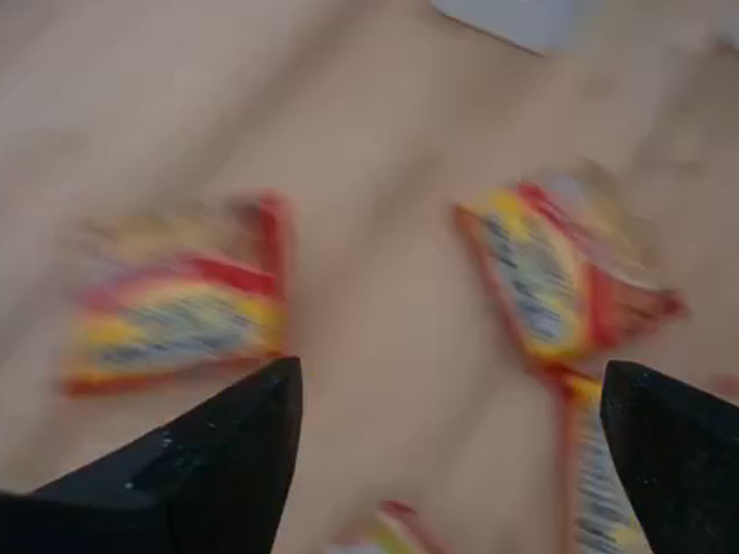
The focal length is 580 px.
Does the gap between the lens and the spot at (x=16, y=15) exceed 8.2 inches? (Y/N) Y
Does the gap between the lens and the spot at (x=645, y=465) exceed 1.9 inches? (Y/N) Y
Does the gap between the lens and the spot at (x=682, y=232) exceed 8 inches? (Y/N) Y
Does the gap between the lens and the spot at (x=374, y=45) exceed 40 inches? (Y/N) N
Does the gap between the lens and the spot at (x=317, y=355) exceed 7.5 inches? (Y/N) Y
